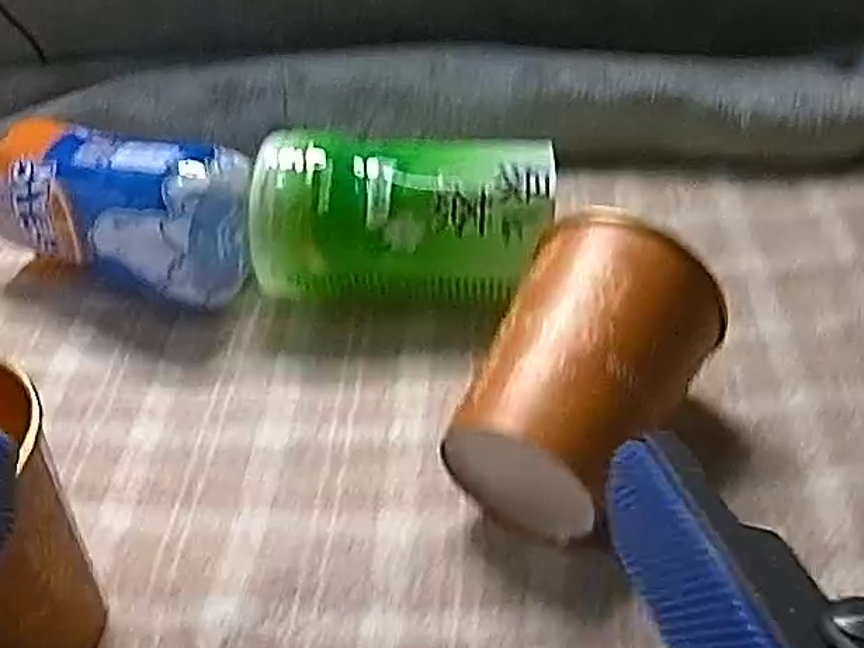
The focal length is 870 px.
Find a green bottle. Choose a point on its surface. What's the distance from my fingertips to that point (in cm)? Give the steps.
Where the fingertips would meet: pixel (313, 444), depth ≈ 12.9 cm
Green bottle: pixel (343, 214), depth ≈ 31.4 cm
Forward = object depth − fingertip depth = 31.4 − 12.9 = 18.5 cm
Right of the fingertips ≈ 1.2 cm
Down from the fingertips ≈ -3.3 cm
Distance = √(forward² + right² + down²) = √(18.5² + 1.2² + (-3.3)²) = 18.8 cm
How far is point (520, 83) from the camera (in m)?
0.39
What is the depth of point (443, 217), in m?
0.31
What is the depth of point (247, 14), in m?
0.45
